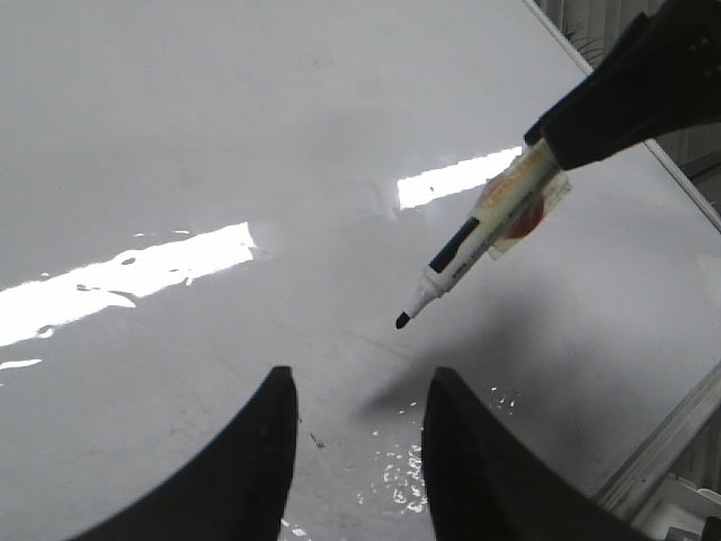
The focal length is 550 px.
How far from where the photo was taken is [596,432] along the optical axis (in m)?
0.333

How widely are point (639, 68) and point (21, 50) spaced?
289 mm

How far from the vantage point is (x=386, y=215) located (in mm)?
350

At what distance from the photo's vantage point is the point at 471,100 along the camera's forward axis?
0.481m

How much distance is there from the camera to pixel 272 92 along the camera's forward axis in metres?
0.360

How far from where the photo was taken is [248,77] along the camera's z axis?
35.6 cm

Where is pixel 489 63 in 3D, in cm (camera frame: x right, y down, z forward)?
(12.3, -17.7, 53.5)

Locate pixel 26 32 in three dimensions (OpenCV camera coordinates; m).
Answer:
(-0.174, -0.112, 0.291)

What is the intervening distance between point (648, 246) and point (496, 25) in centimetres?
27.7

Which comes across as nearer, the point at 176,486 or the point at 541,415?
the point at 176,486

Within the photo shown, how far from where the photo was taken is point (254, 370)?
0.250 meters

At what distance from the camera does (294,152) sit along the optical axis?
1.114 feet

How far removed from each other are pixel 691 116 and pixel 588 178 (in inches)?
11.82

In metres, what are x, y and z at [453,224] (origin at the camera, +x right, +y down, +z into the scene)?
(0.063, -0.016, 0.379)

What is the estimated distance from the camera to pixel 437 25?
0.526 meters

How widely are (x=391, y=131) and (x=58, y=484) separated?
0.966 feet

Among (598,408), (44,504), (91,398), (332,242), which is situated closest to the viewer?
(44,504)

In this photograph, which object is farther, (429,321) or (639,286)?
(639,286)

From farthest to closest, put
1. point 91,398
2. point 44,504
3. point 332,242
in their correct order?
point 332,242 → point 91,398 → point 44,504

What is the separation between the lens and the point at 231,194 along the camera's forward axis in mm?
298

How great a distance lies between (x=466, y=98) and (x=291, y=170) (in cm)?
21.5

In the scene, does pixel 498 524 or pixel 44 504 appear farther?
pixel 44 504

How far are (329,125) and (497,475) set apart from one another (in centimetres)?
31.9
